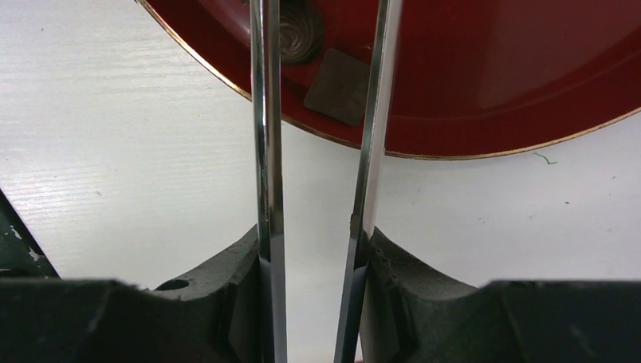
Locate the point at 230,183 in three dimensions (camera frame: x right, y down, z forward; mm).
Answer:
(-51, 1, 194)

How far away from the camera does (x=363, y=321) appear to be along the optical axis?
104mm

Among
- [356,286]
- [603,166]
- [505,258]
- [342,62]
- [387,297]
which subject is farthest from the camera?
[505,258]

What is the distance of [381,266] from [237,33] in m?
0.116

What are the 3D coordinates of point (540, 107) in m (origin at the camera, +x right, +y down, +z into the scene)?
(0.108, -0.036, 0.169)

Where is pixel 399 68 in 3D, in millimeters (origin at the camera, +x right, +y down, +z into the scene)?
(37, -53, 160)

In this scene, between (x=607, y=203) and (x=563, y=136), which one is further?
(x=607, y=203)

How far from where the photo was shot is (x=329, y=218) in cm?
21.1

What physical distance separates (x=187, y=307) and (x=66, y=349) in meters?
0.015

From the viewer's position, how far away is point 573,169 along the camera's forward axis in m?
0.199

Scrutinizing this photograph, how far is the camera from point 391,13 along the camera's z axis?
0.086 meters

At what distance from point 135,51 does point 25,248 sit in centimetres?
15.4

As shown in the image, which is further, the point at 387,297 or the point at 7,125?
the point at 7,125

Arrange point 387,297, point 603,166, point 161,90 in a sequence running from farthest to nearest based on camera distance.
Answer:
1. point 603,166
2. point 161,90
3. point 387,297

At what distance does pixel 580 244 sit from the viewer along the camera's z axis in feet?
0.763

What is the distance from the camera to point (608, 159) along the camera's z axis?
0.646 feet

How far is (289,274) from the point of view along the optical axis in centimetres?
23.6

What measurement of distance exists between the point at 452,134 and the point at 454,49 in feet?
0.129

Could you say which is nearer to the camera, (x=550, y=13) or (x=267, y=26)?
(x=267, y=26)

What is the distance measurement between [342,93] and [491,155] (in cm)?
7.5

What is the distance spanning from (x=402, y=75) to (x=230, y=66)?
0.079 m

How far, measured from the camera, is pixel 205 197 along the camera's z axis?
0.199 metres

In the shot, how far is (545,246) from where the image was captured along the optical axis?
23.2cm
